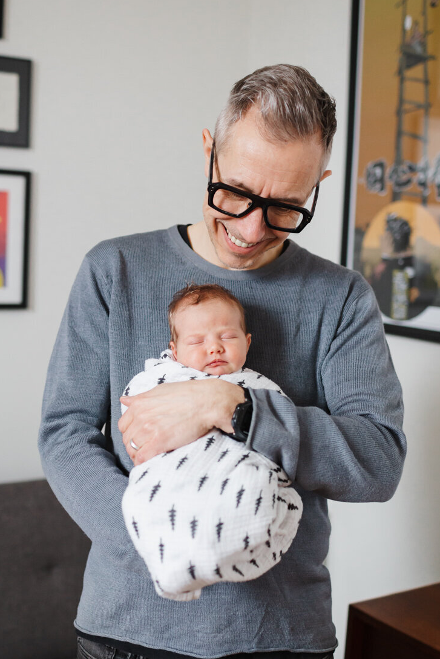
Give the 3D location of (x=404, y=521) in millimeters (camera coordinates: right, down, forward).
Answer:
(529, 552, 2120)

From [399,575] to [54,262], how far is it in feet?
4.73

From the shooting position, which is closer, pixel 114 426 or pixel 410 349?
pixel 114 426

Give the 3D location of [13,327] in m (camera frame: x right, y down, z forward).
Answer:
(-0.66, 0.00, 2.36)

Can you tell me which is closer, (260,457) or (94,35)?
(260,457)

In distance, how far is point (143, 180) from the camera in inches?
101

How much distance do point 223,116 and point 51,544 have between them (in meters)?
1.59

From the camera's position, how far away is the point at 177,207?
8.63ft

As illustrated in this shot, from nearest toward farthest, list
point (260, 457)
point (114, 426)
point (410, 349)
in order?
1. point (260, 457)
2. point (114, 426)
3. point (410, 349)

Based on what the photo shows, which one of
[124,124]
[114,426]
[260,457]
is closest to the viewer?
[260,457]

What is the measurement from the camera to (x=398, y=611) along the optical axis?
158 centimetres

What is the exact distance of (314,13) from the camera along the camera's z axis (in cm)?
247

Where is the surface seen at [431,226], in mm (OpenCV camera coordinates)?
(569, -278, 2007)

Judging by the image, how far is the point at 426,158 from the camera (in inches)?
79.3

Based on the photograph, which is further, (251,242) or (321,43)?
(321,43)

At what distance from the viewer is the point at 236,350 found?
3.72 ft

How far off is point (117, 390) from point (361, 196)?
1323 millimetres

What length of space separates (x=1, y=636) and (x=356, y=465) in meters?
1.58

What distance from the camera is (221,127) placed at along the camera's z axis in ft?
3.74

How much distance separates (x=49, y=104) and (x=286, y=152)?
1521 millimetres

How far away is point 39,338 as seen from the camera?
2.41 meters

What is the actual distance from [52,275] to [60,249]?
9 cm

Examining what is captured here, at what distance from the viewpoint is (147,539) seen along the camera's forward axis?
37.2 inches
